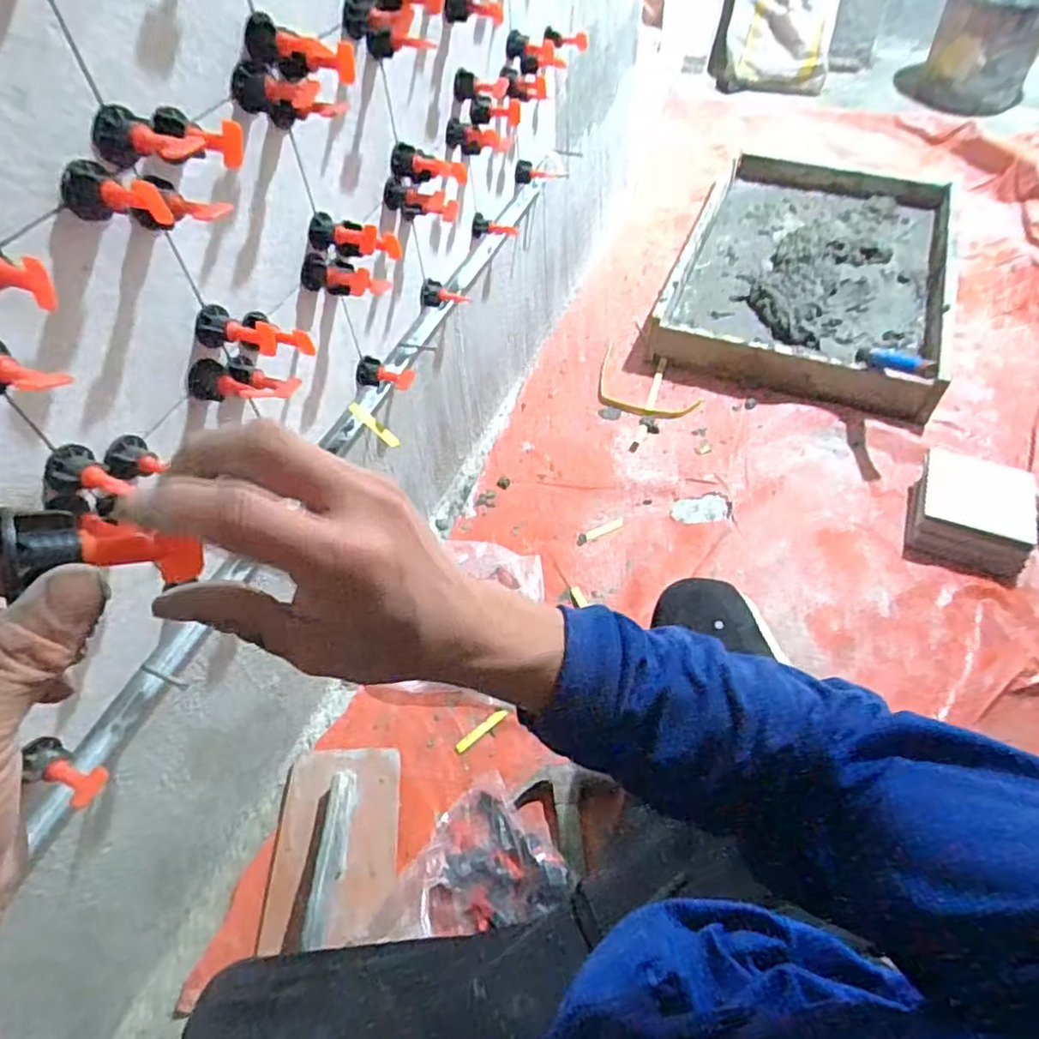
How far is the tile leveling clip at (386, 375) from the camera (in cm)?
70.9
